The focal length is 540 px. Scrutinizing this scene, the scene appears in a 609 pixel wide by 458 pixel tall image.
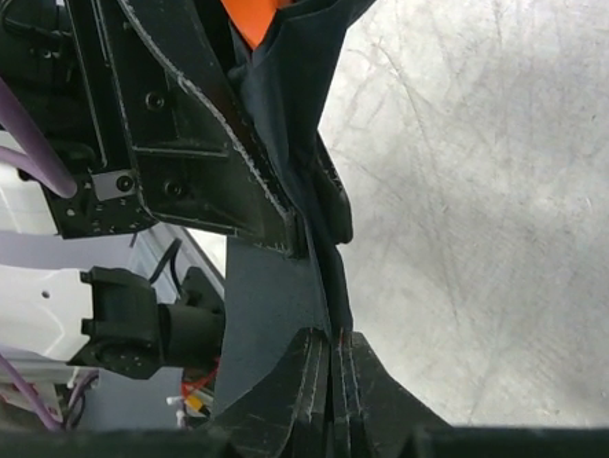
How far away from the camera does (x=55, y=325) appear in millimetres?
433

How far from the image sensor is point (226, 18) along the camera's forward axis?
0.173 meters

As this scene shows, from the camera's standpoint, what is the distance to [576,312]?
11.02 inches

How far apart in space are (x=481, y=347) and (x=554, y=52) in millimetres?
183

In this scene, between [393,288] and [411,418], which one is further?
[393,288]

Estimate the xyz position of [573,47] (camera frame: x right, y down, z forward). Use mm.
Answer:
(158, -106, 314)

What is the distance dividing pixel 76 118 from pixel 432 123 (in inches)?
9.26

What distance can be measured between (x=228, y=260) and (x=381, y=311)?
0.224 m

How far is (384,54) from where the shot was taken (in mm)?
447

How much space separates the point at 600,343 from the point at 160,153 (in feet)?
0.762

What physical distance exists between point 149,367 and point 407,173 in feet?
0.944

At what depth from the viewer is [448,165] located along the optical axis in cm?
37.1

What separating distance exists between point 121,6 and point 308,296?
0.101m

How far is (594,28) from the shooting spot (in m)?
0.307

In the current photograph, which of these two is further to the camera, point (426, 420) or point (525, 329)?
point (525, 329)

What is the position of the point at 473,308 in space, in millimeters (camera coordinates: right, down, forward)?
(106, 50, 331)

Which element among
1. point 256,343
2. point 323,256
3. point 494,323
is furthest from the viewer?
point 494,323

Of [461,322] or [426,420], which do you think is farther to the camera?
[461,322]

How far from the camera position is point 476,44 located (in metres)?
0.373

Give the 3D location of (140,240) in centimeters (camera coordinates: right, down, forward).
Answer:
(-23.0, 1.7, 77.8)

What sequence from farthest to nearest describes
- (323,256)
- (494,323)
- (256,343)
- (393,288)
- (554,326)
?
1. (393,288)
2. (494,323)
3. (554,326)
4. (256,343)
5. (323,256)

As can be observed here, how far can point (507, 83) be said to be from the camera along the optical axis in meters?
0.346

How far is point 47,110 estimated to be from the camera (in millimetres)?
261
